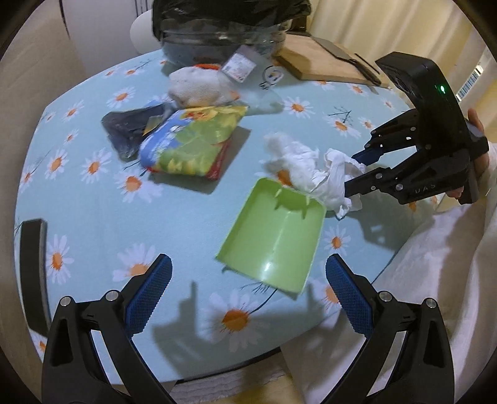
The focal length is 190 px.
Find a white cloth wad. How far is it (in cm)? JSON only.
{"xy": [198, 83], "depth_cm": 19.8}
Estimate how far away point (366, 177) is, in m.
0.159
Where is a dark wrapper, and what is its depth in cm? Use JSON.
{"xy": [130, 130], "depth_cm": 18.2}
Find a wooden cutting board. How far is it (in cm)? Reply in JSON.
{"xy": [323, 62], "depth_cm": 32.8}
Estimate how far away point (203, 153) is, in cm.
17.1
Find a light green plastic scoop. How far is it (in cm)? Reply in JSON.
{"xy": [276, 236], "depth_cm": 17.8}
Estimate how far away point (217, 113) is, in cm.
19.2
